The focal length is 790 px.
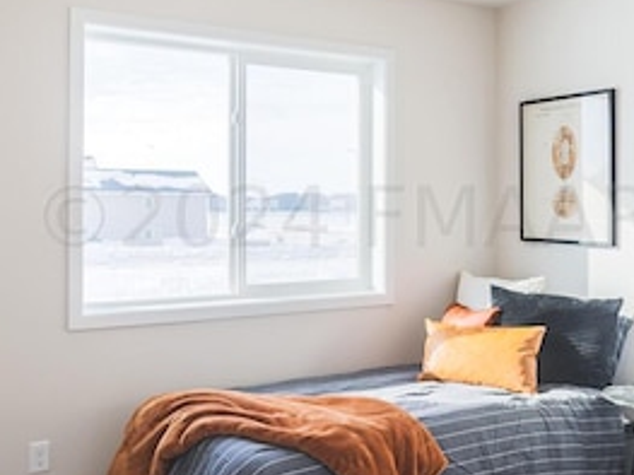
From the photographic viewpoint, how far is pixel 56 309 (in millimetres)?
3313

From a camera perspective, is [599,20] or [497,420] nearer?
[497,420]

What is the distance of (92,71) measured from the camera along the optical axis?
3497 millimetres

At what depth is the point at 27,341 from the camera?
3.26 meters

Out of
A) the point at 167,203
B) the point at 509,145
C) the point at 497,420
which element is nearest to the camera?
the point at 497,420

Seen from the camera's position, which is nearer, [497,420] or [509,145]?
[497,420]

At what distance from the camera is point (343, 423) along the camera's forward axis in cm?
276

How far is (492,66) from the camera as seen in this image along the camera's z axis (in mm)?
4501

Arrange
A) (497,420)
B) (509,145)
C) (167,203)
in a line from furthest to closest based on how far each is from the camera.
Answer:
(509,145) → (167,203) → (497,420)

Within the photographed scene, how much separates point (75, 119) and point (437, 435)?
6.38 ft

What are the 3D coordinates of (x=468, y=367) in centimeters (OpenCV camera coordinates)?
(69, 59, 357)

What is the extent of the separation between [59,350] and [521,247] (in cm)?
247

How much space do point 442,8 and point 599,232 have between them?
149 centimetres

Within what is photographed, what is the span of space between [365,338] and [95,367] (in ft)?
4.55

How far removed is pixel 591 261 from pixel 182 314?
2.01 metres

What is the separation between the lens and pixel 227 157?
3.84m

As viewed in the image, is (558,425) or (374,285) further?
(374,285)

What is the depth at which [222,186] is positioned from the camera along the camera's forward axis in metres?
3.83

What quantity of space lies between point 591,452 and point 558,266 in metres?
1.10

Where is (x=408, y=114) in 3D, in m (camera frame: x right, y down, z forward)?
(0.50, -0.66, 4.21)

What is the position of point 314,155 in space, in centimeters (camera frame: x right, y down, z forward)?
(-1, -42, 406)

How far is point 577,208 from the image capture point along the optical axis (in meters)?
3.99

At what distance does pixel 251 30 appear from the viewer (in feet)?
12.2
